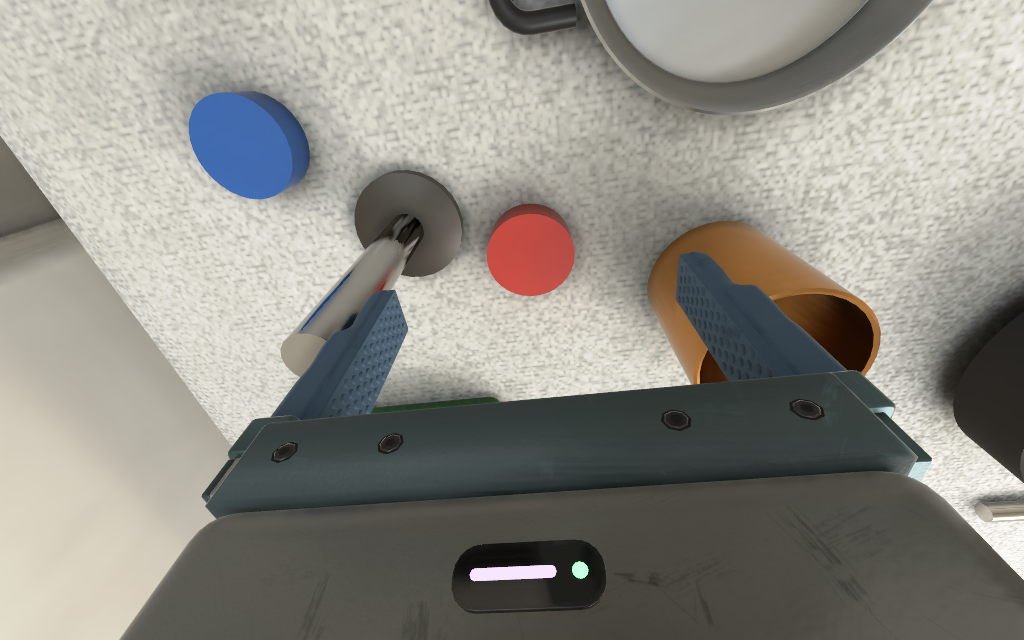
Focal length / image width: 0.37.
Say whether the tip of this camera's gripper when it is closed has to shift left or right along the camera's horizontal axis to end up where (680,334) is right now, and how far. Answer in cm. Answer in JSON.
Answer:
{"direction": "right", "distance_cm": 8.5}

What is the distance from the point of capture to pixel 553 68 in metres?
0.222

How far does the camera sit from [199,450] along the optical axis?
36.51 inches

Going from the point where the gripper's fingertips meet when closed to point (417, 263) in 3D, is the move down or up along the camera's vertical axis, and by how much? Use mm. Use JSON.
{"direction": "up", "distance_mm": 28}

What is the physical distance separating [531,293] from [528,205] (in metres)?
0.057

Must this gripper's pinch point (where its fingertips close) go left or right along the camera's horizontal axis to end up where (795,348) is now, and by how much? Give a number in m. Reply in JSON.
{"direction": "right", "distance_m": 0.059}

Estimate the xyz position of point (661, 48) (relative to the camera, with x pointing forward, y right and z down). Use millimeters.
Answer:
(212, 78, -142)

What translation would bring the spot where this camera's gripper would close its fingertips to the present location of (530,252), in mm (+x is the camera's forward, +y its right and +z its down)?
(92, 2, -32)

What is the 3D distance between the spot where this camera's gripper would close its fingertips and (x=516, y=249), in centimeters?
9.8

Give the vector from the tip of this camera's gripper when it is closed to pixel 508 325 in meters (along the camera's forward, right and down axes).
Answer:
(0.148, -0.012, 0.015)

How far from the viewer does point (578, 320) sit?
30.7 cm

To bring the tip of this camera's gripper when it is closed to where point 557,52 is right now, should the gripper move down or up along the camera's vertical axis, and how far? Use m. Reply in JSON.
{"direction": "up", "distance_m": 0.134}

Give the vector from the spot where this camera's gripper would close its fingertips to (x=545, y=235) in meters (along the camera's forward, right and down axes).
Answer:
(0.086, 0.011, -0.042)

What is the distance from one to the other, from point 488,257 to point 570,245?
52 millimetres

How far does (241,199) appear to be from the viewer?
0.871 feet

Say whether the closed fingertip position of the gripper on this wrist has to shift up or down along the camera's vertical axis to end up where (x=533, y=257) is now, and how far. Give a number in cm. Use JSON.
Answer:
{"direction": "up", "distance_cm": 2.9}

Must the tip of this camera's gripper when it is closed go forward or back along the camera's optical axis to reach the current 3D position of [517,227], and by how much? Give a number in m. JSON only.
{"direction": "forward", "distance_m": 0.084}

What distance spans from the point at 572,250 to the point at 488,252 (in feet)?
0.174

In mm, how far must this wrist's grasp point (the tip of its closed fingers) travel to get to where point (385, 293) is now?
60

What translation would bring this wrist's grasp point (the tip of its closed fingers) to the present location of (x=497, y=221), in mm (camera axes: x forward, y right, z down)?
(99, -19, -53)
